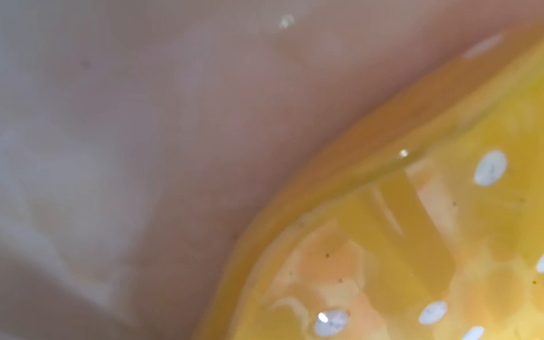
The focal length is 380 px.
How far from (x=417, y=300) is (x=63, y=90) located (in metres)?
0.08

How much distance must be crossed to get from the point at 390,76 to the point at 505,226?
0.153ft

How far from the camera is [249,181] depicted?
73mm

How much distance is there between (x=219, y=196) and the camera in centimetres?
7.3

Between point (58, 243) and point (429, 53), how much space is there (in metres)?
0.07

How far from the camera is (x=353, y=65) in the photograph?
0.07 meters

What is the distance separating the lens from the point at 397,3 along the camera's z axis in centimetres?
6.0

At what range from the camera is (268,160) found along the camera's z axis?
71 mm

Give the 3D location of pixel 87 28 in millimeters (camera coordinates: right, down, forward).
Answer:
(-22, -17, 56)

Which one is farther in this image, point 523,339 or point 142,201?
point 523,339

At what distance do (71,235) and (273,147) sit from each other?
0.04m

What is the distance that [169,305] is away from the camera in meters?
0.09

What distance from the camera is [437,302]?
0.09 m

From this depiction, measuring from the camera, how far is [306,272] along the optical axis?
7.8 centimetres

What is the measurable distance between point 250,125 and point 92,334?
0.168 ft

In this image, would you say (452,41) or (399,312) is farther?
(399,312)

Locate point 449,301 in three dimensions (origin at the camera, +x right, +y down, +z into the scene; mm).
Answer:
(46, 32, 91)

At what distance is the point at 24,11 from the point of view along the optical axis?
2.14 inches

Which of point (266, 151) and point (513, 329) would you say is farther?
point (513, 329)

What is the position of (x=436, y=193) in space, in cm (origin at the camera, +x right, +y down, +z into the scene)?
(3.4, 0.4, 7.4)

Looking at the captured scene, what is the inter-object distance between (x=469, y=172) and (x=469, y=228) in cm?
1.5
